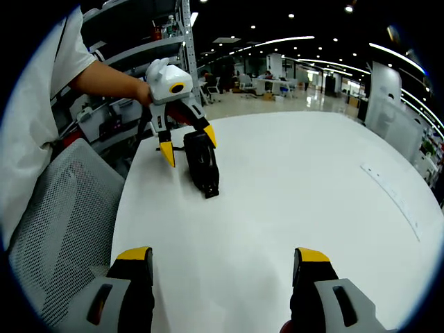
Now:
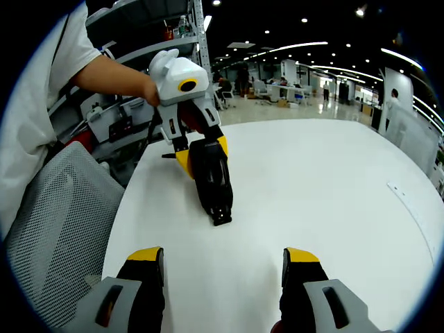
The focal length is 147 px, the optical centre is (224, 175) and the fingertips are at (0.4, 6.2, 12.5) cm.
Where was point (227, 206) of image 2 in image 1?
[214, 182]
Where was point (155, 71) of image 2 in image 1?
[151, 76]
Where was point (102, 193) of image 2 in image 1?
[106, 185]
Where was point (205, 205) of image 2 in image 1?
[197, 183]
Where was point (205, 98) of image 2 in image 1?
[190, 97]
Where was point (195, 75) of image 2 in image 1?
[183, 79]
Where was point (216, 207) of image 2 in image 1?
[206, 184]
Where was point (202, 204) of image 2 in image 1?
[194, 182]
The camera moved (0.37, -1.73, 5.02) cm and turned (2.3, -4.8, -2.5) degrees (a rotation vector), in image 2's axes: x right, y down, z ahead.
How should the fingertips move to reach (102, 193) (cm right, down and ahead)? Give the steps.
Same point in image 1: (106, 185)
Lens distortion: too large to triangulate
Depth ≈ 22.0 cm
Right of the camera ≈ -24.6 cm
Down from the camera ≈ 3.7 cm
From the fingertips = (right, down, depth) − fingertips = (-24.6, 3.7, 22.0) − (0.4, 6.2, 12.5) = (-25.0, -2.5, 9.5) cm
Between the fingers? no
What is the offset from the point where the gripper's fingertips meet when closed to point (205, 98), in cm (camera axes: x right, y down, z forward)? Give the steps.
Same point in image 1: (190, 97)
Lens distortion: too large to triangulate
Depth ≈ 22.9 cm
Right of the camera ≈ -3.3 cm
Down from the camera ≈ -13.5 cm
From the fingertips = (right, down, depth) − fingertips = (-3.3, -13.5, 22.9) − (0.4, 6.2, 12.5) = (-3.7, -19.7, 10.4) cm
Between the fingers? no
